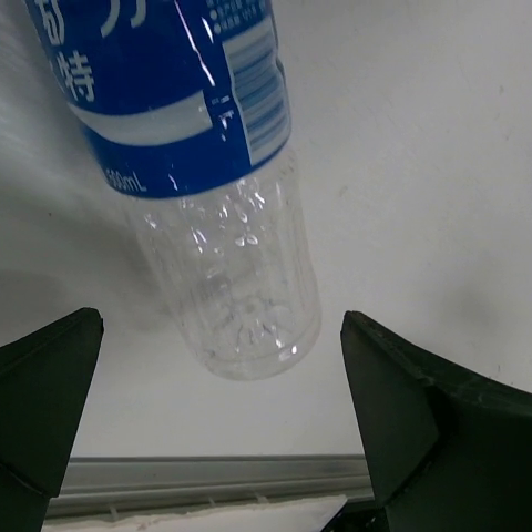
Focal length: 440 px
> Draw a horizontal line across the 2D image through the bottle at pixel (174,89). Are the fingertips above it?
no
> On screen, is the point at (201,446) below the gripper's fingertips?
yes
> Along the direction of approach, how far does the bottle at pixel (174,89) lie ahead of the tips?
~0.7 inches
